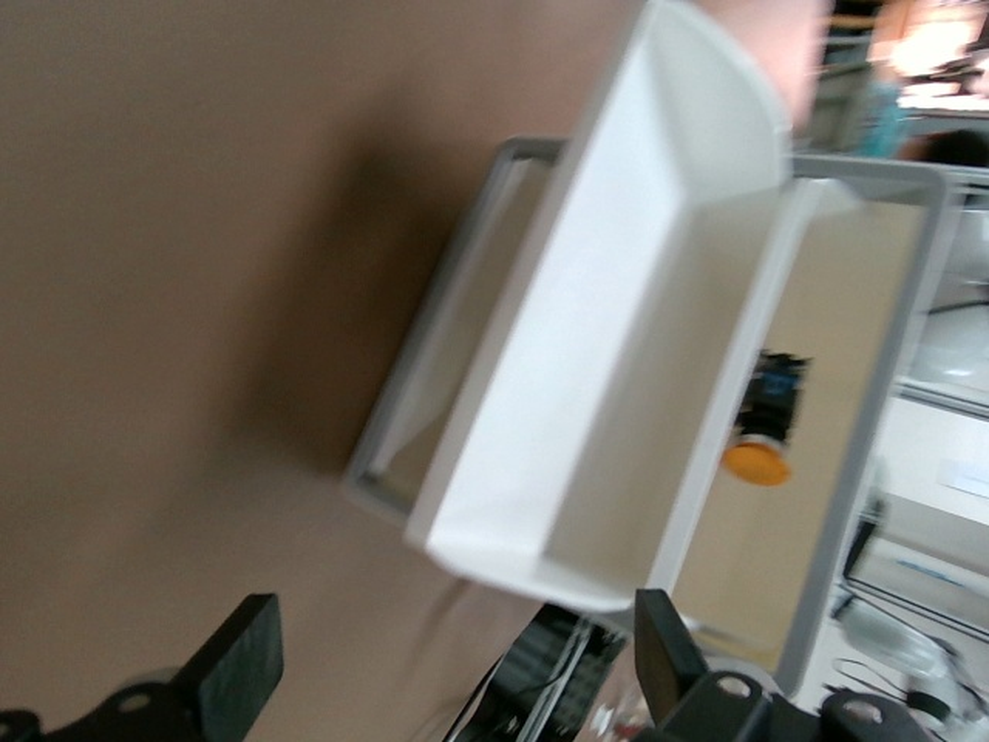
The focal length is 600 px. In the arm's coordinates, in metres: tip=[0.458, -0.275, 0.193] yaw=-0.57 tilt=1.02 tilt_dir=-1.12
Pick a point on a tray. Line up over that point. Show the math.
Tray: pixel (620, 401)
Where the gripper would land: (107, 387)
Error right in the image ≈ 0.202 m
Error up in the image ≈ -0.061 m
Image right, in the arm's axes = (cos(yaw), sin(yaw)) = (cos(-0.57), sin(-0.57)) = (0.842, -0.540)
Image up, in the arm's axes = (-sin(yaw), cos(yaw)) = (0.540, 0.842)
Move = error right × image right + error up × image up = 0.202 × (0.842, -0.540) + (-0.061) × (0.540, 0.842) = (0.137, -0.160) m
New position = tip + move = (0.458, -0.275) + (0.137, -0.160) = (0.595, -0.435) m
Distance to move = √(0.137² + (-0.160)²) = 0.211 m
Lined up already (within 0.02 m)? 0.211 ≥ 0.02, so no
